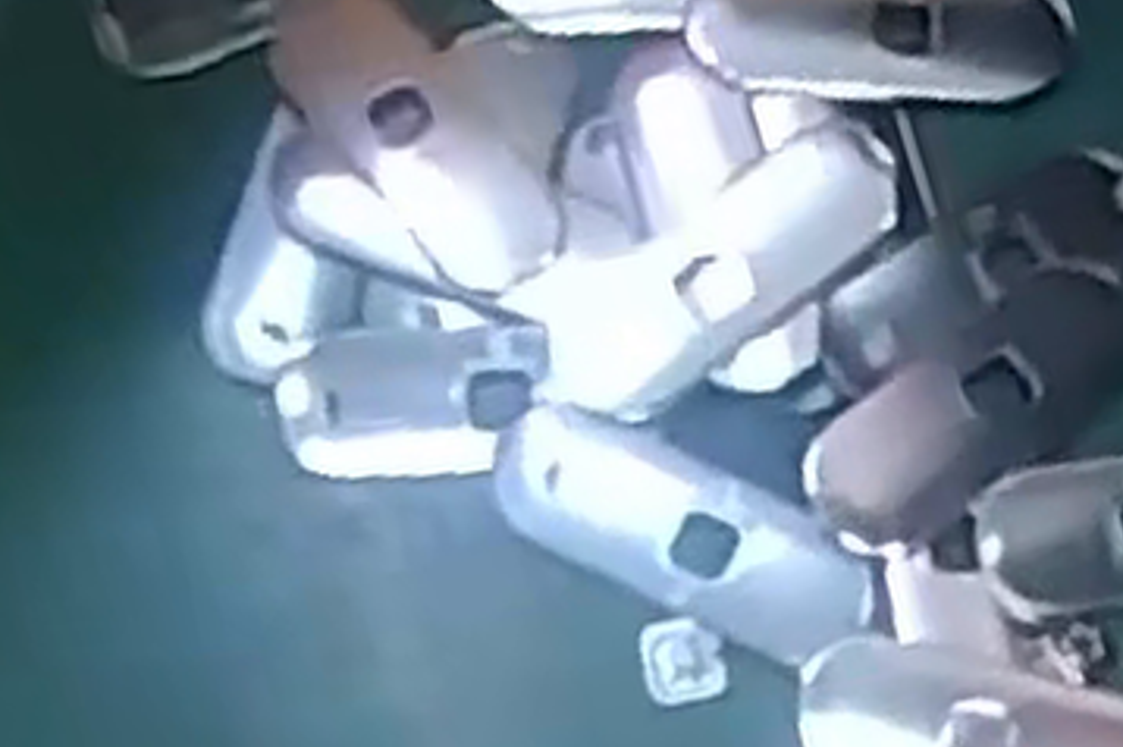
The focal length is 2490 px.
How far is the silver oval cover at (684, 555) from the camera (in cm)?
31.2
